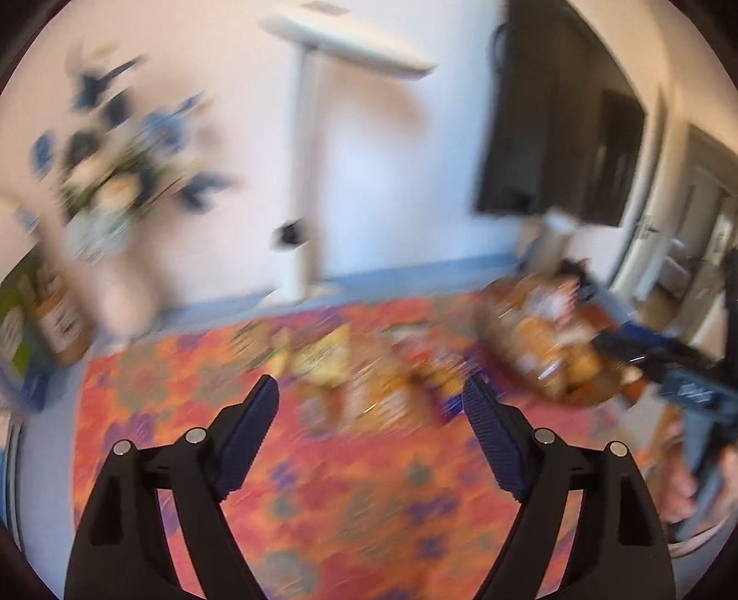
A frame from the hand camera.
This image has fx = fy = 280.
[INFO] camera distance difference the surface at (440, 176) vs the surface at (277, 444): 22 centimetres
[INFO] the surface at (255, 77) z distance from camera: 26 centimetres
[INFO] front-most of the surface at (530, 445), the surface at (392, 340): the surface at (530, 445)
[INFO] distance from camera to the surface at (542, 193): 46 centimetres
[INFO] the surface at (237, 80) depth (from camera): 25 centimetres
